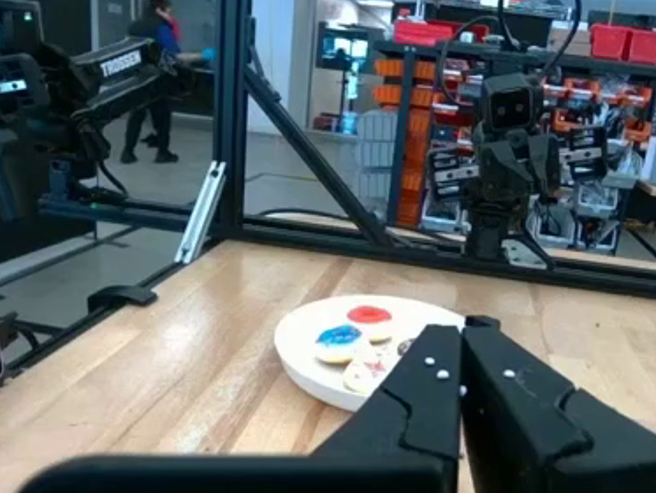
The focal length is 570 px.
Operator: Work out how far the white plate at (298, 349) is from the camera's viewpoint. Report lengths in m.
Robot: about 0.48 m
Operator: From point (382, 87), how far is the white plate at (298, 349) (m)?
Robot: about 1.99 m
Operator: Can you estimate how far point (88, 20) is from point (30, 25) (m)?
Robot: about 2.14 m
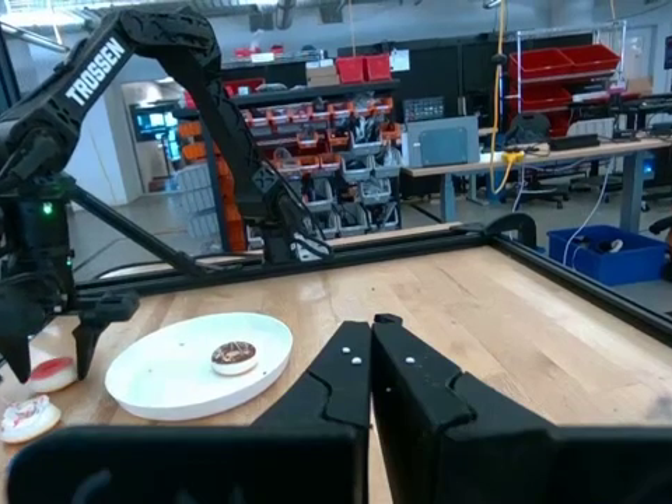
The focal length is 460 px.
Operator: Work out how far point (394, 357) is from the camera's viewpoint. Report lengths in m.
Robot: about 0.08 m
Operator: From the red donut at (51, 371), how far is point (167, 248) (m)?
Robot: about 0.28 m
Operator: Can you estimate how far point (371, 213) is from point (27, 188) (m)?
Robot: about 1.83 m
